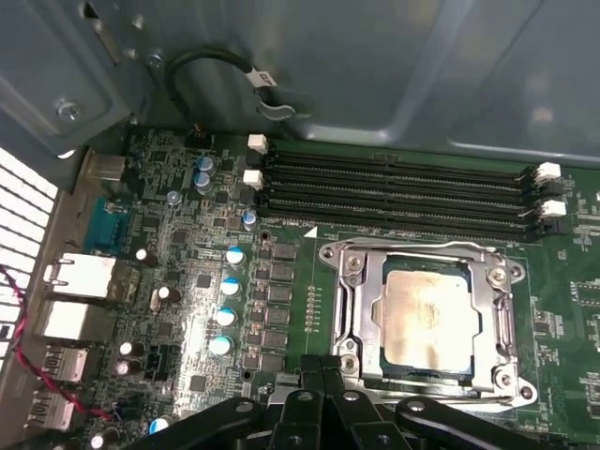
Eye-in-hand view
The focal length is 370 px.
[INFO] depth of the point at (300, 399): 0.109 meters
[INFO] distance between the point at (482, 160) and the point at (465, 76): 0.063 meters
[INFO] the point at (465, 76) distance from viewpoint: 0.152 meters
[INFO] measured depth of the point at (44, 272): 0.148 meters
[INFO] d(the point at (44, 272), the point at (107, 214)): 0.042 meters
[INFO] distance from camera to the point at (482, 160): 0.200 meters
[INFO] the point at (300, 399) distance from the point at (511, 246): 0.141 meters
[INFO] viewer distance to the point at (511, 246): 0.189 meters
